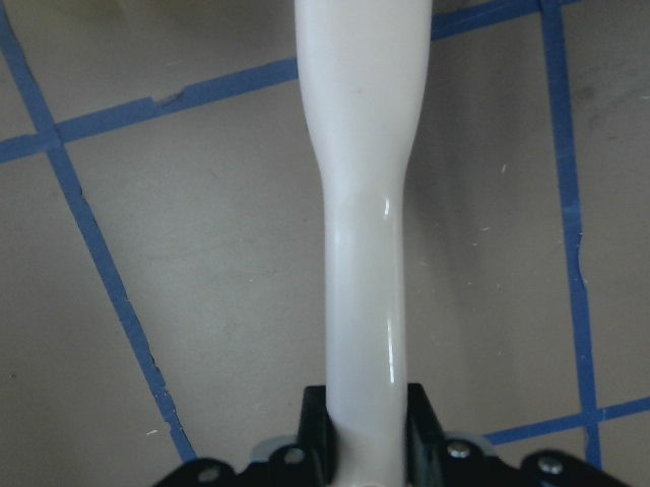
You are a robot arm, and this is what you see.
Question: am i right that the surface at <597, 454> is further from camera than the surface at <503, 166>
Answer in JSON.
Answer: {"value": true}

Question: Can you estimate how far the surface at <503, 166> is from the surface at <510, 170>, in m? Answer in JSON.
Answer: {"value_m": 0.004}

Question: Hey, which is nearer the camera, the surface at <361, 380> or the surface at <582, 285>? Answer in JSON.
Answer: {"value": "surface at <361, 380>"}

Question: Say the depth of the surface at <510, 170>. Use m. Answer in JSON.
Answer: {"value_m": 0.238}

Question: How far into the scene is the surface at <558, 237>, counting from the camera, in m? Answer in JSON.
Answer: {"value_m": 0.250}

